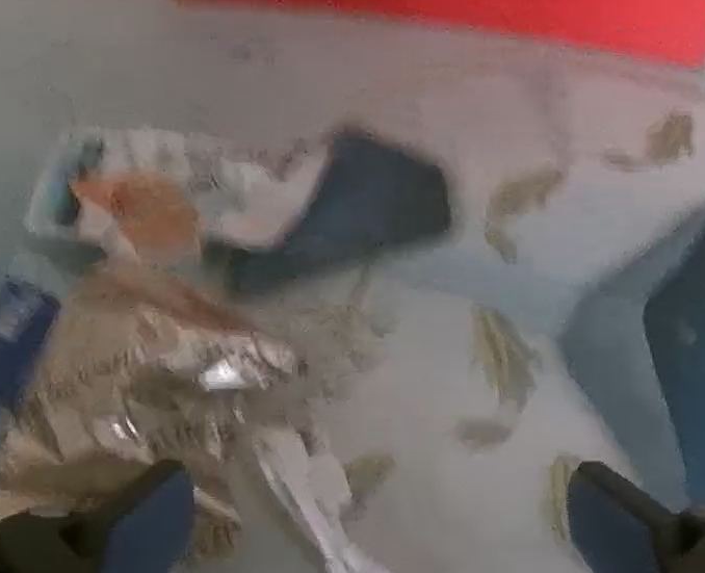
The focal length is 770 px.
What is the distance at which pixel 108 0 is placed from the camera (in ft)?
1.339

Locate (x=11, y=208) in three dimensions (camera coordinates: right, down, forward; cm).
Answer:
(-14.6, -3.3, 30.8)

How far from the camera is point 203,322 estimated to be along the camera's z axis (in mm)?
217

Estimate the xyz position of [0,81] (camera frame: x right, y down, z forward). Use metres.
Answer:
(-0.187, -0.108, 0.371)

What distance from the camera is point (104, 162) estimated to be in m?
0.303

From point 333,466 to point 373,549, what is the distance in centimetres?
2.8

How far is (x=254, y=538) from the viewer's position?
211mm

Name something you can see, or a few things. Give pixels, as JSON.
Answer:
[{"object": "coiled white cable", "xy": [351, 558]}]

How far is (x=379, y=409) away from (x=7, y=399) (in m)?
0.119

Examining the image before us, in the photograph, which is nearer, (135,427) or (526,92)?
(135,427)

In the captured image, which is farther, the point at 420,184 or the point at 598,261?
the point at 420,184

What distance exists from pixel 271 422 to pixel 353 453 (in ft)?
0.090

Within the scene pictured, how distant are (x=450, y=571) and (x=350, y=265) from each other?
0.112 m

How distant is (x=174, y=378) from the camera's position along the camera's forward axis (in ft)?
0.669

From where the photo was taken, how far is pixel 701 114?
0.300 meters

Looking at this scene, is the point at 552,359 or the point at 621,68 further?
the point at 621,68

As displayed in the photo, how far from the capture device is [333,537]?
20.4 cm

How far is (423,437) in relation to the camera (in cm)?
22.6
